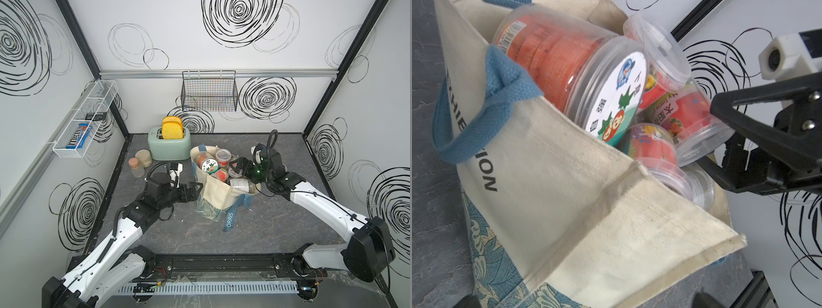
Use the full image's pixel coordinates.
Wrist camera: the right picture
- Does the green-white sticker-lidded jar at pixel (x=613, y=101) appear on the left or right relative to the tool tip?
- right
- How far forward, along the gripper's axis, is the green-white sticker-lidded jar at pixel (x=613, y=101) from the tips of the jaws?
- about 3.6 inches
